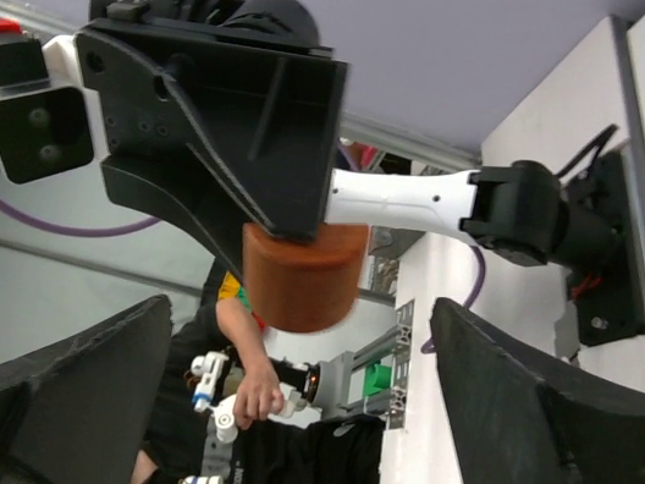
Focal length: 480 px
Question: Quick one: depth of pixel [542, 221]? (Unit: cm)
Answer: 42.6 centimeters

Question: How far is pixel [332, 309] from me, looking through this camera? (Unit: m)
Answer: 0.135 meters

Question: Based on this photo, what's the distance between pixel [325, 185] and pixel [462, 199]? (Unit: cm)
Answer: 34.2 centimeters

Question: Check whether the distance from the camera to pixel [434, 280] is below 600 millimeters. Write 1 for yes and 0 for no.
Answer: 0

